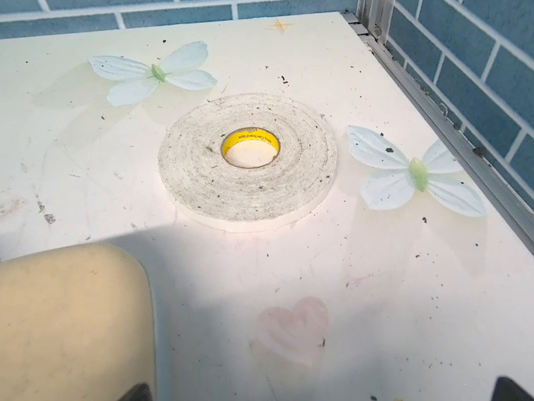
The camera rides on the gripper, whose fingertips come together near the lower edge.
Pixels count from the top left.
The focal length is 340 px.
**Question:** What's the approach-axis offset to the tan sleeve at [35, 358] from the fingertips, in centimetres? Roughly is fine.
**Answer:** 2 centimetres along the approach axis.

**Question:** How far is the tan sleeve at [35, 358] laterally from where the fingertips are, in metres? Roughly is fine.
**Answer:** Estimate: 0.10 metres left.

